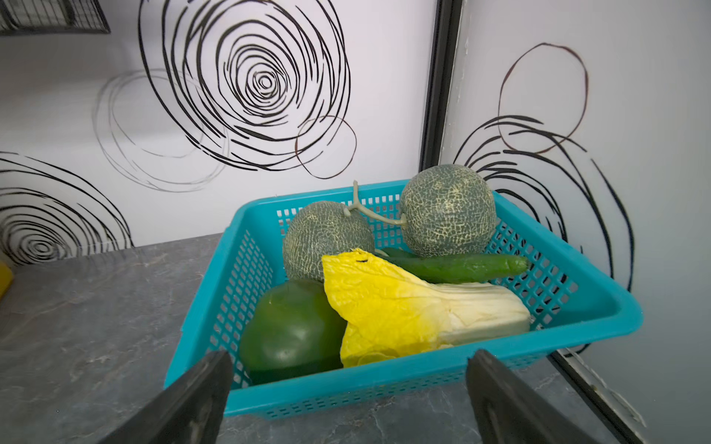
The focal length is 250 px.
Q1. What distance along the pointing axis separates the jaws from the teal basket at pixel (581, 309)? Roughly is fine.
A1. Still 10cm.

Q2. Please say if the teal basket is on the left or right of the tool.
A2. Right, no doubt.

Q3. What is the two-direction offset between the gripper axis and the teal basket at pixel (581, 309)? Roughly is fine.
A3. The gripper should go 20cm to the right and 7cm down.

